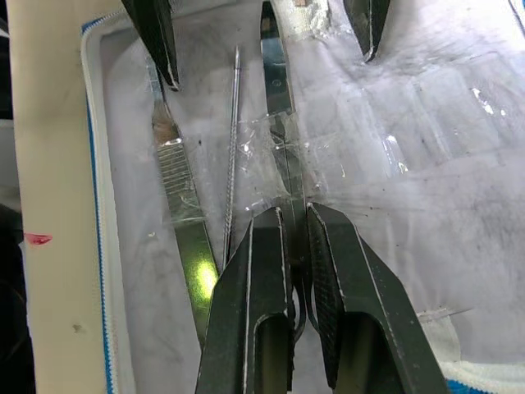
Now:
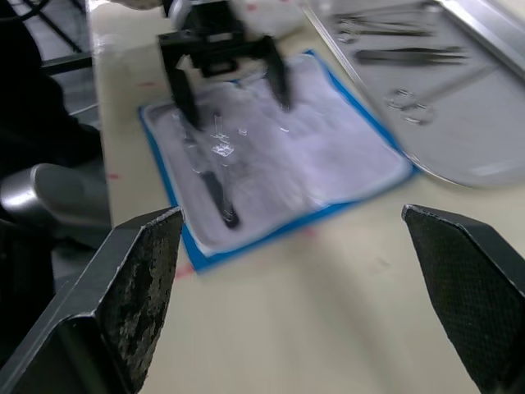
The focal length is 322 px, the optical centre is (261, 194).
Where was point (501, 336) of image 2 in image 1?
on the gripper
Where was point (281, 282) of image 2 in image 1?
out of view
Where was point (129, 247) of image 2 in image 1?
on the gripper
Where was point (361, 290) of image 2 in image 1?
out of view
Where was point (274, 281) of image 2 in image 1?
out of view
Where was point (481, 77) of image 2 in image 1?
out of view
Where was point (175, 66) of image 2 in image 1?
out of view
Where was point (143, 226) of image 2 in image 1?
on the gripper
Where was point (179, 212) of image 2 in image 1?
on the gripper
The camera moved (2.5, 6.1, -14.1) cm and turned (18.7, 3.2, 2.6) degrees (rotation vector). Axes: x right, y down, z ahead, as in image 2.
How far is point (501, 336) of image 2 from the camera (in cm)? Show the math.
Same point in image 1: it moves with the camera, so can't triangulate
Depth by eye ~ 6.1 cm
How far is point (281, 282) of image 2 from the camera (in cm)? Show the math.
Same point in image 1: out of view, so can't triangulate
Depth by eye ~ 19.9 cm
